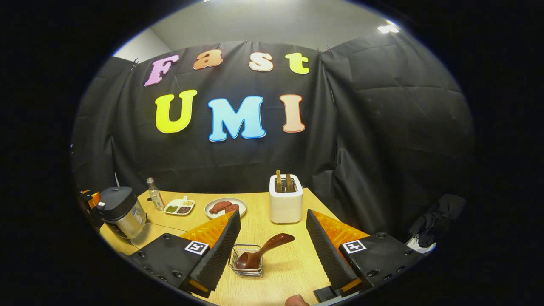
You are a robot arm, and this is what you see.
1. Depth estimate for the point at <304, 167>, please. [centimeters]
Around 102.9 cm
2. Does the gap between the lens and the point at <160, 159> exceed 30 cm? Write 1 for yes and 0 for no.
1
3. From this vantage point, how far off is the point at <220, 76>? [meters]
Around 0.775 m
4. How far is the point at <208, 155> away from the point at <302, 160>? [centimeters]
Around 66.6 cm
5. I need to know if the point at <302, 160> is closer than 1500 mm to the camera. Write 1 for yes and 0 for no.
1
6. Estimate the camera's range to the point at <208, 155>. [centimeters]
Around 83.0 cm
